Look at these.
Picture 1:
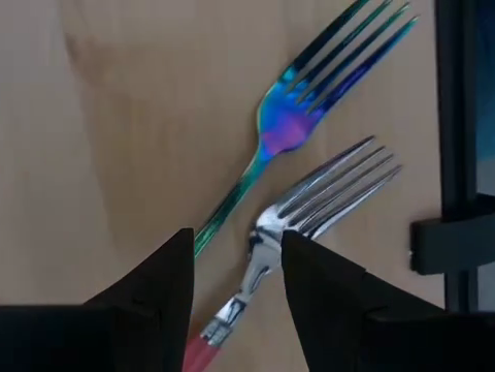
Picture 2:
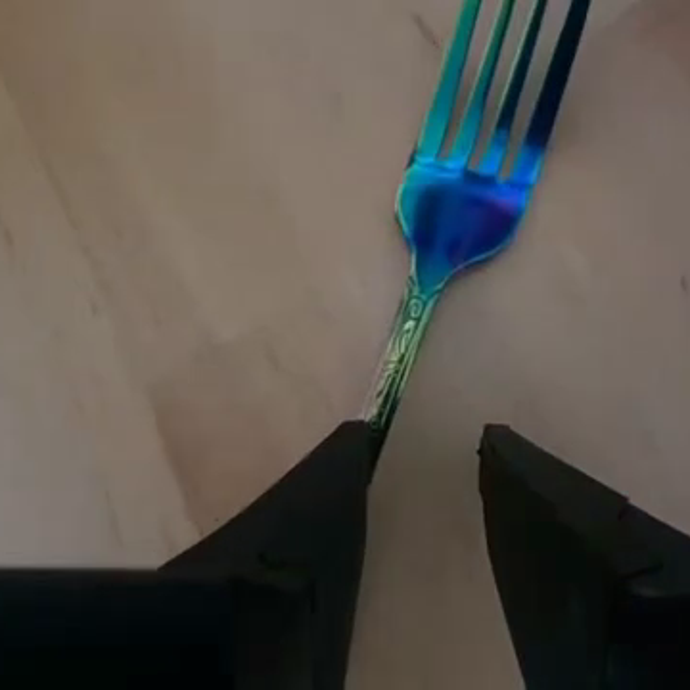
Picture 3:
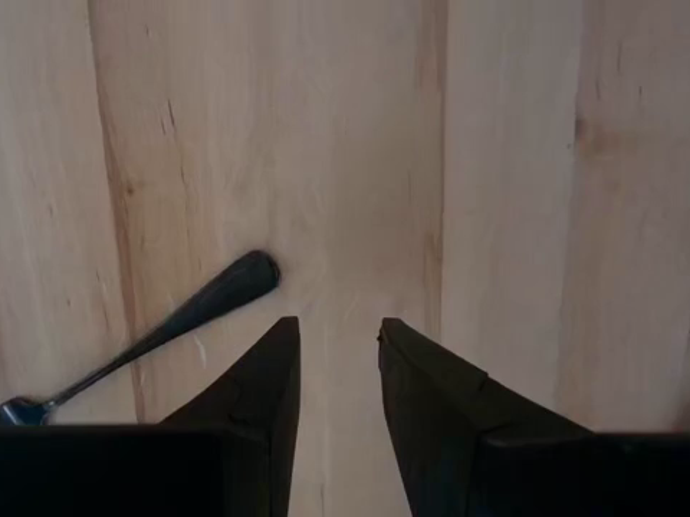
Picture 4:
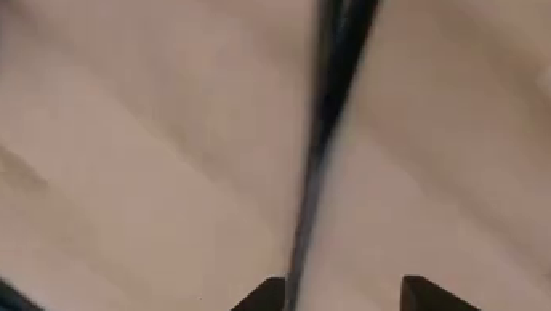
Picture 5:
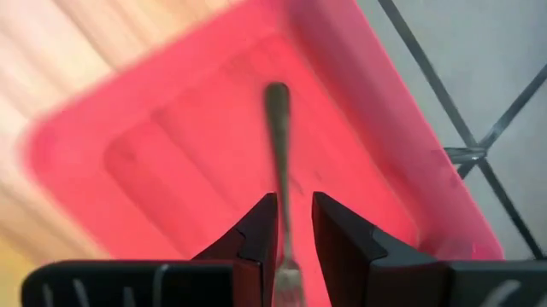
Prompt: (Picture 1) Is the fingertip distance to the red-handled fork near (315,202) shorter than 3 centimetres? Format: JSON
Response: {"value": false}

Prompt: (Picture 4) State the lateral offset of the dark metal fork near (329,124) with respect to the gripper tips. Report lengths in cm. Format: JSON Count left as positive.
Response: {"left_cm": 0.2}

